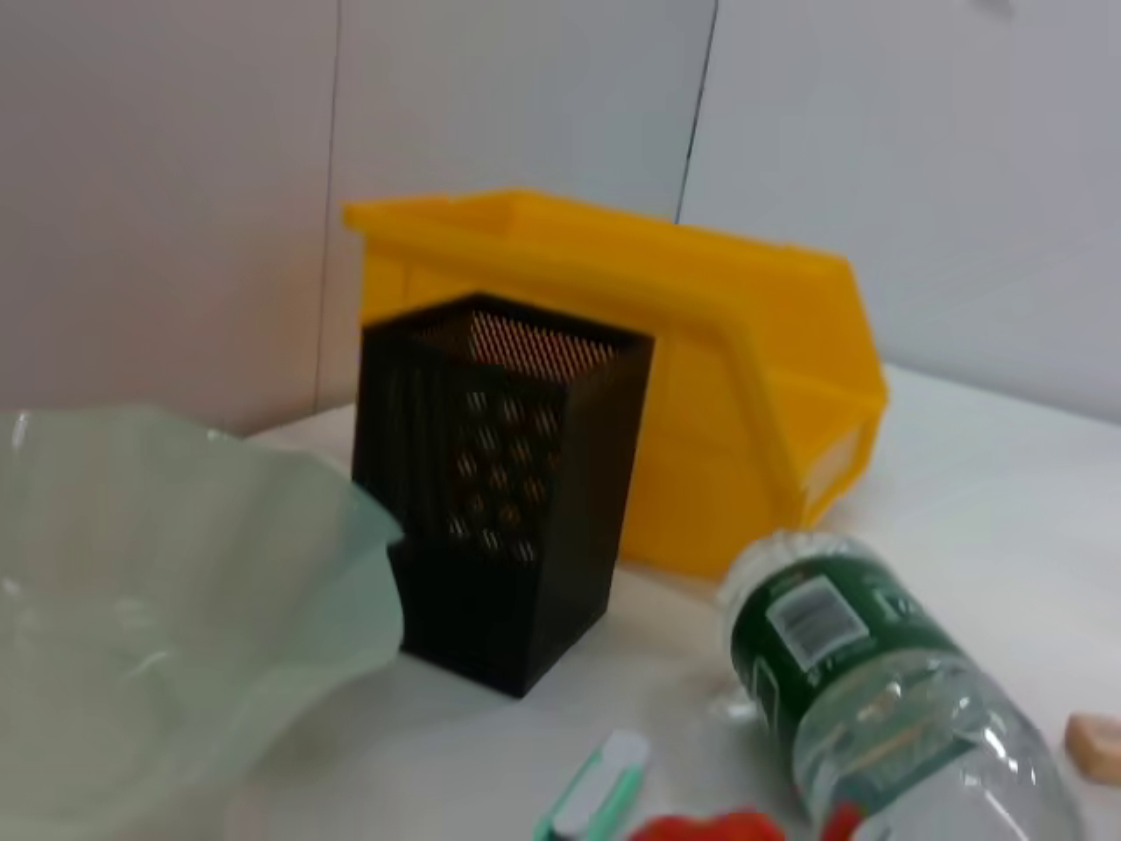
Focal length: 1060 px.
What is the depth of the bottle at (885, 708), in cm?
28.1
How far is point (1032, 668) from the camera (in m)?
0.405
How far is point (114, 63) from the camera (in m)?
0.402
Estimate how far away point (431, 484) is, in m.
0.332
